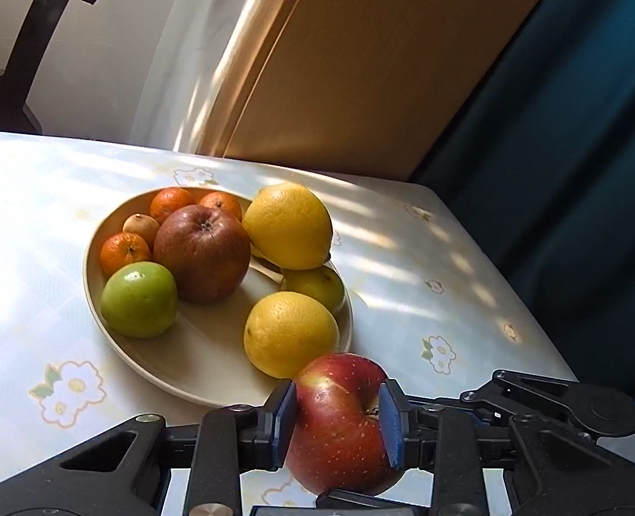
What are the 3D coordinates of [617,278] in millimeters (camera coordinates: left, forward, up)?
(-427, 494, -21)

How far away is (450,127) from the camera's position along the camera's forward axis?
2.025 feet

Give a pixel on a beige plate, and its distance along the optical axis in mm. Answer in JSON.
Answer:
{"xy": [208, 354], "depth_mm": 265}

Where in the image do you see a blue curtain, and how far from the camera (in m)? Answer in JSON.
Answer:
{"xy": [626, 133], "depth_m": 0.456}

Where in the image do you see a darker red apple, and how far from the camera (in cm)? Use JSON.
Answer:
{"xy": [202, 252], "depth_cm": 25.8}

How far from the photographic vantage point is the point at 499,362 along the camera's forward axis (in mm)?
413

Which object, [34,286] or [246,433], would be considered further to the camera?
[34,286]

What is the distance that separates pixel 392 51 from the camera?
46.2 centimetres

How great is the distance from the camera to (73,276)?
258 mm

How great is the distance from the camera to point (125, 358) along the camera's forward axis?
0.210 metres

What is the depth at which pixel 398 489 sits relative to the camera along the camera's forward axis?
10.00 inches

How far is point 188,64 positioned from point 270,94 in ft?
0.981

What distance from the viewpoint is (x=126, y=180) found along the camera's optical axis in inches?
13.90

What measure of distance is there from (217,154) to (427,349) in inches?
12.89

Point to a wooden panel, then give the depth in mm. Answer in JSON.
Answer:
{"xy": [372, 48], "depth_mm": 451}

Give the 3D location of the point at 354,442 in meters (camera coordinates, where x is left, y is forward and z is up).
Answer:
(-0.013, 0.144, -0.067)

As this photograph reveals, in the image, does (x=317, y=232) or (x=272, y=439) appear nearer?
(x=272, y=439)

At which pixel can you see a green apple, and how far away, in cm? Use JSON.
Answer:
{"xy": [140, 300], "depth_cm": 22.6}

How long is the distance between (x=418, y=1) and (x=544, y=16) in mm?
222

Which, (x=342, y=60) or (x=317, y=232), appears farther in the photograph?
(x=342, y=60)

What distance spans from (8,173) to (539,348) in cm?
61.0

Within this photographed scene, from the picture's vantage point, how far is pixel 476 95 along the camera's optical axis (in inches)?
22.54
